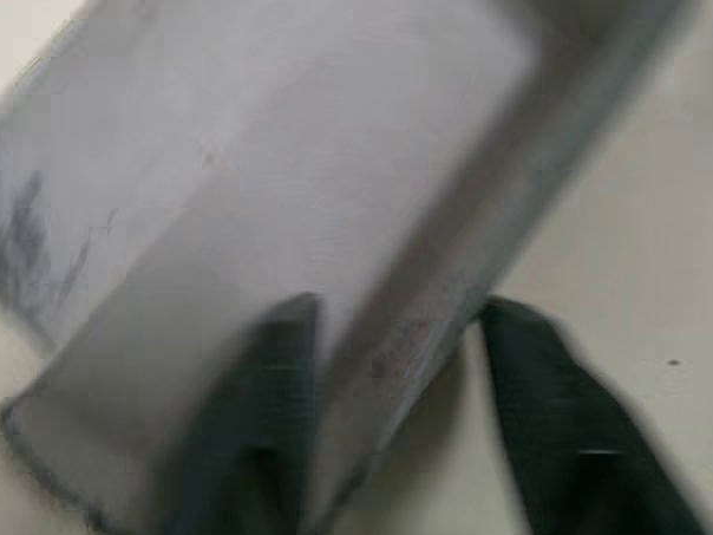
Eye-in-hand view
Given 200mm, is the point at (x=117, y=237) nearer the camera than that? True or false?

true

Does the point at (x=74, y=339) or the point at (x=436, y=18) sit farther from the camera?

the point at (x=436, y=18)

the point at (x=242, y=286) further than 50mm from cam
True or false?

true

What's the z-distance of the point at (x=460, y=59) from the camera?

131mm

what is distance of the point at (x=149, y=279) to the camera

108mm

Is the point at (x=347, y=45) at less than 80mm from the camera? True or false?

false

